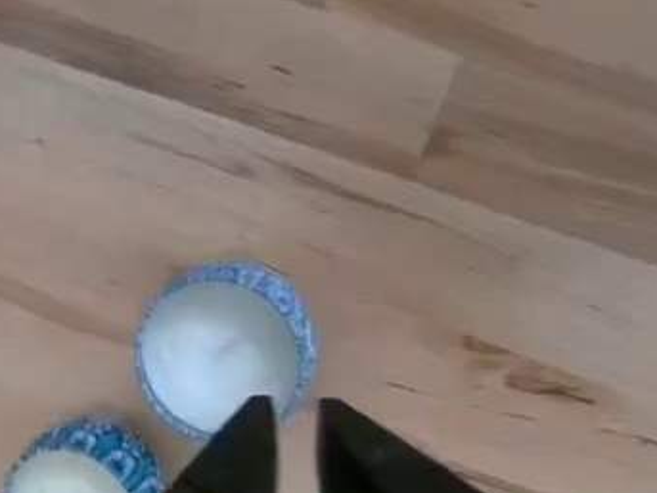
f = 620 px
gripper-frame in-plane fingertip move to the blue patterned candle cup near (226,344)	2 centimeters to the left; 3 centimeters down
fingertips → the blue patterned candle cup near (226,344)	11 centimeters
